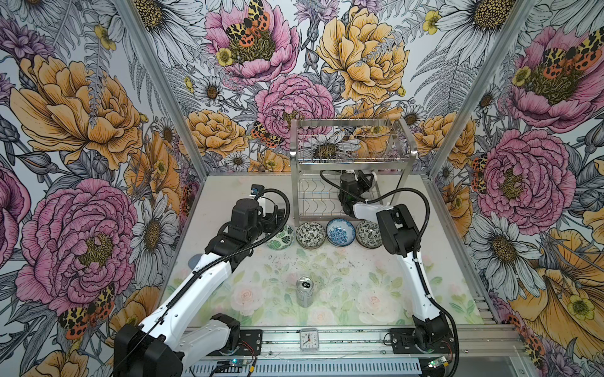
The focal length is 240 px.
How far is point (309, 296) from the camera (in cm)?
72.6
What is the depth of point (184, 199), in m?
1.07
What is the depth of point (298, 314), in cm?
80.7
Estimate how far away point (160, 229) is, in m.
0.90
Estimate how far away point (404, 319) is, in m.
0.80
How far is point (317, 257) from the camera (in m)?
0.94
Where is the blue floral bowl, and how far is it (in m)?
(341, 232), 0.975 m
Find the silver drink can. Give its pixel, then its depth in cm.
(304, 285), 72.9 cm
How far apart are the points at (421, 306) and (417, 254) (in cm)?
14.5
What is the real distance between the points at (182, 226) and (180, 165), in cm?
27.0
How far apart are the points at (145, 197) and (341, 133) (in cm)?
80.9
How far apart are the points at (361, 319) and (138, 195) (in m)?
0.85
